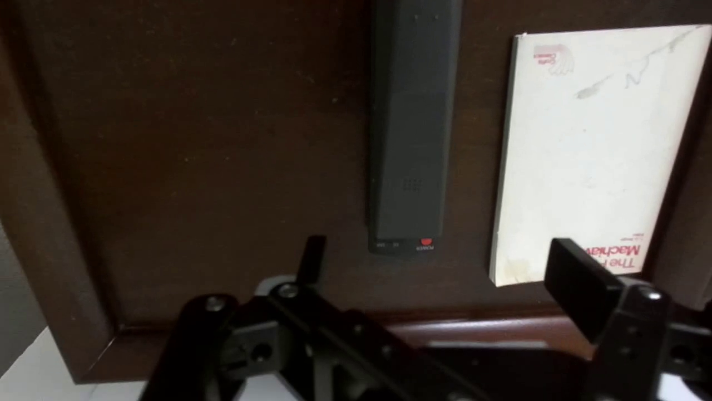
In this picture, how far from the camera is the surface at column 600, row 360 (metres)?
about 0.082 metres
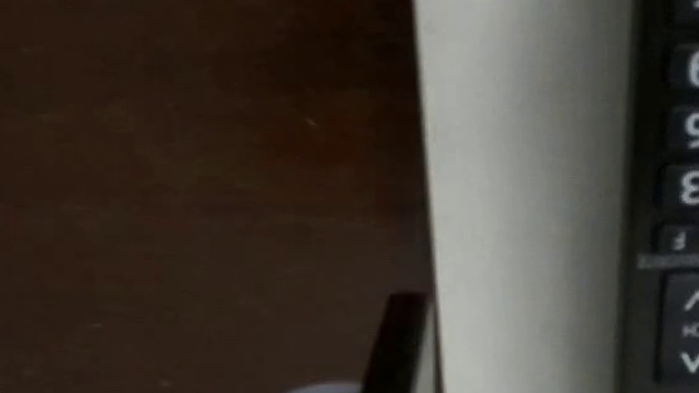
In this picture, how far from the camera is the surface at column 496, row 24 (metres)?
about 0.169 metres
